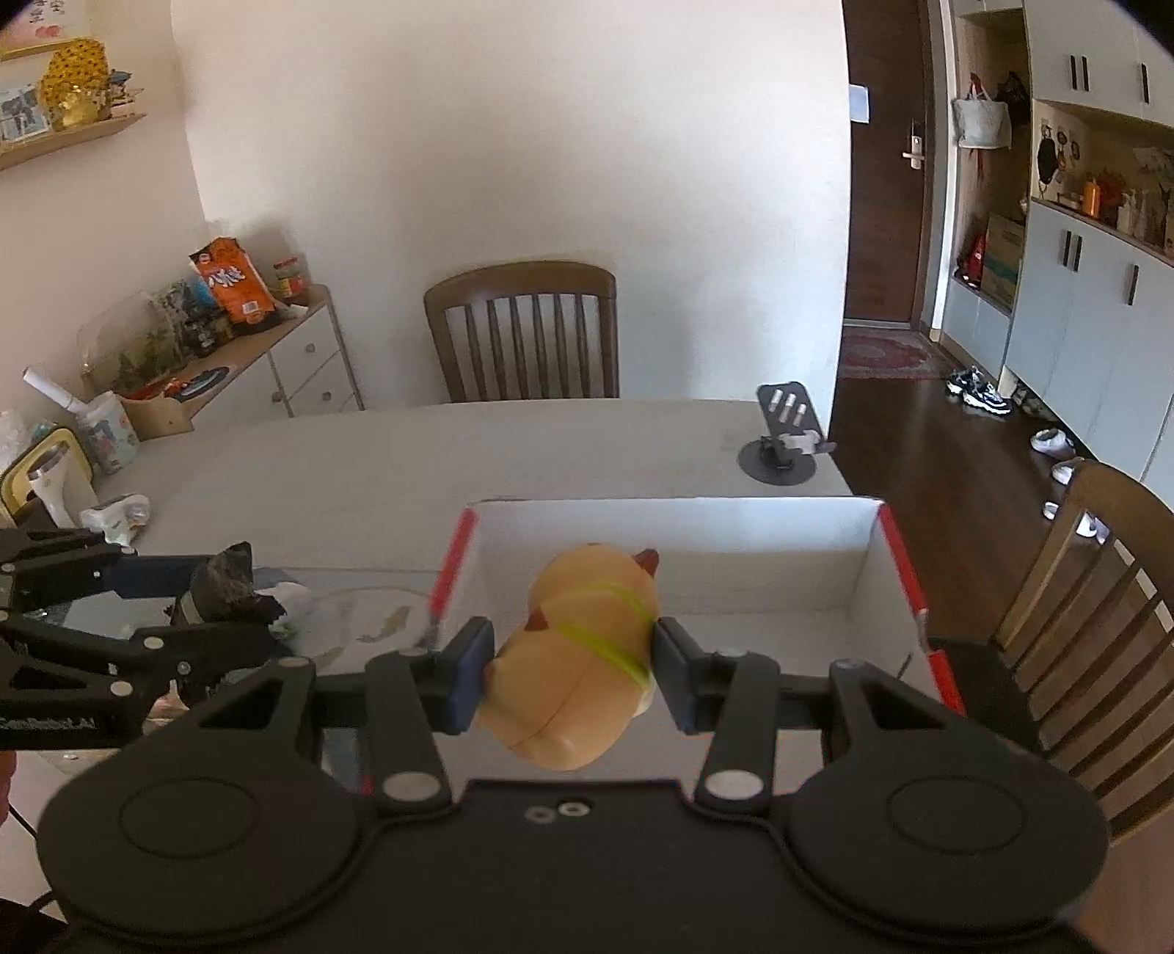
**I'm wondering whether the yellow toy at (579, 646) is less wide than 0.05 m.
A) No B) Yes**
B

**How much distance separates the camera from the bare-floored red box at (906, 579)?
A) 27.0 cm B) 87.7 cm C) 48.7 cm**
A

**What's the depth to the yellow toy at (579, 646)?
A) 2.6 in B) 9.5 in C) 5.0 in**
C

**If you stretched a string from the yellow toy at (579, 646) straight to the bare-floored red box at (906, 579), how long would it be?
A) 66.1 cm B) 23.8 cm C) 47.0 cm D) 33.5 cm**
B

